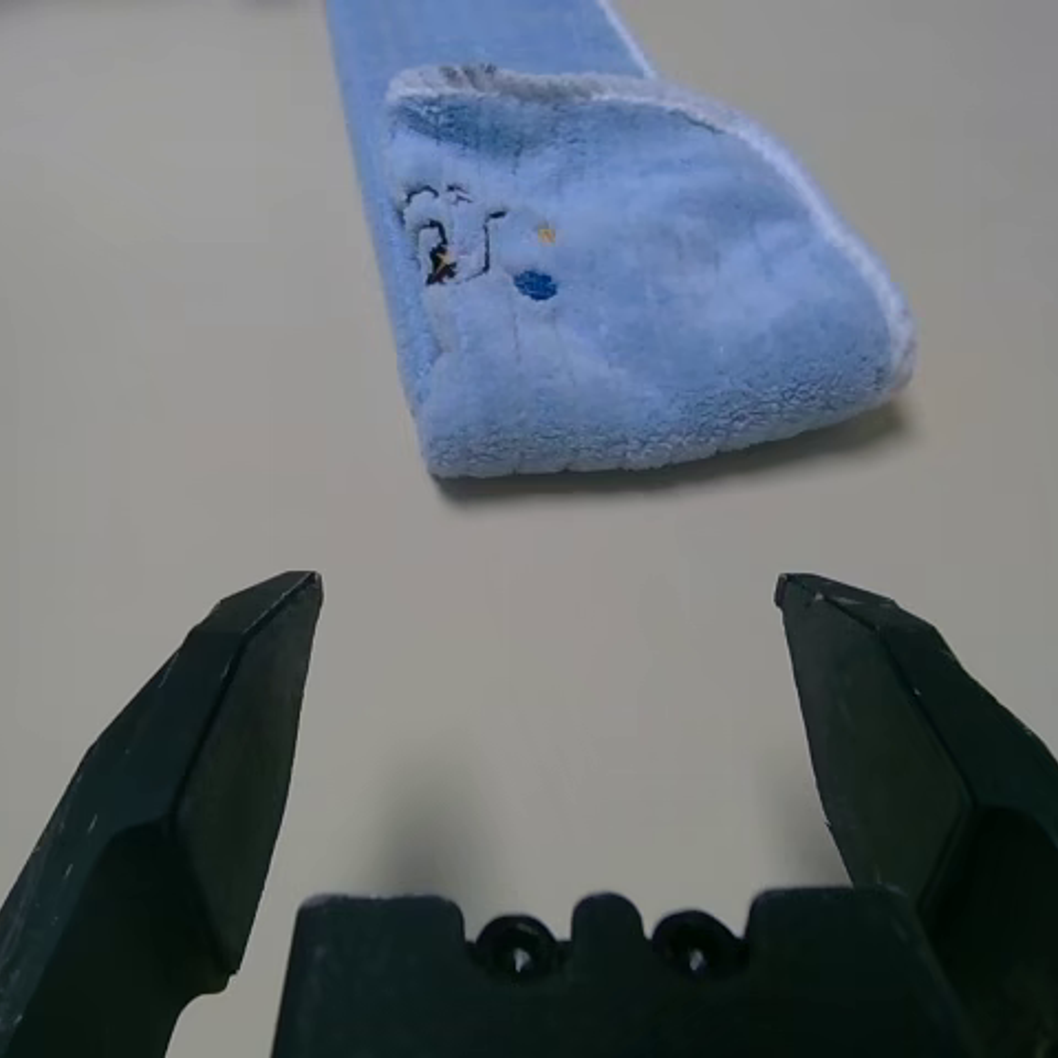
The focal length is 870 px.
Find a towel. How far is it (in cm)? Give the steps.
Location: (627, 285)
Edge pixels: (381, 257), (802, 170)
Span in pixels = sqrt((802 - 381)**2 + (257 - 170)**2) = 430 px
True span ~ 11.9 cm
Distance from the camera = focal length * true span / span in pixels = 870 * 11.9 / 430 = 24.1 cm
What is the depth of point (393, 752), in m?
0.167
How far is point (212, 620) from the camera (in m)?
0.101
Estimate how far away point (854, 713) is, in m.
0.098
